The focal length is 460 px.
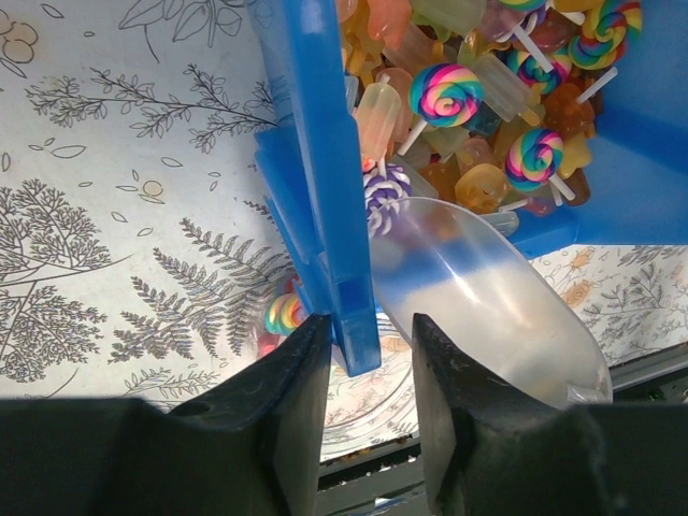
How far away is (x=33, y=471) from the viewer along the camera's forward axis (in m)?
0.033

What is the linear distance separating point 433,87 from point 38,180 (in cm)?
15.4

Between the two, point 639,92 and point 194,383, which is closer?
point 639,92

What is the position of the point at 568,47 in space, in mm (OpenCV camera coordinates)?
(86, -81, 171)

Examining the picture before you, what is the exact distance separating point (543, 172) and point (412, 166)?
0.187 ft

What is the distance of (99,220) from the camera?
20.3 cm

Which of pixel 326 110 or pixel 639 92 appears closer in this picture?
pixel 326 110

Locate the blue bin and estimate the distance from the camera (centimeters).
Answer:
[674,129], 15.5 centimeters

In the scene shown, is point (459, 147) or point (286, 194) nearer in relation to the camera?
point (286, 194)

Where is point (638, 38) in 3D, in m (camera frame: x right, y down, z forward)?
(0.108, -0.081, 0.161)

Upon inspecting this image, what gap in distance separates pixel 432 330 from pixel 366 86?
0.293 feet

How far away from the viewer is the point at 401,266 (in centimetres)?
16.3

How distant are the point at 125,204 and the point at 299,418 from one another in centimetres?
16.7

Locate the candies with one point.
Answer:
(482, 119)

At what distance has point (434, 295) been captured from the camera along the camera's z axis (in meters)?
0.160

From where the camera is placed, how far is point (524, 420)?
0.065 m

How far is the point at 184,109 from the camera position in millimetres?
189

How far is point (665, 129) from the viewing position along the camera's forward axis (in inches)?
6.27

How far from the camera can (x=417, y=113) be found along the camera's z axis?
0.163m

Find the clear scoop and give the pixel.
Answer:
(482, 302)
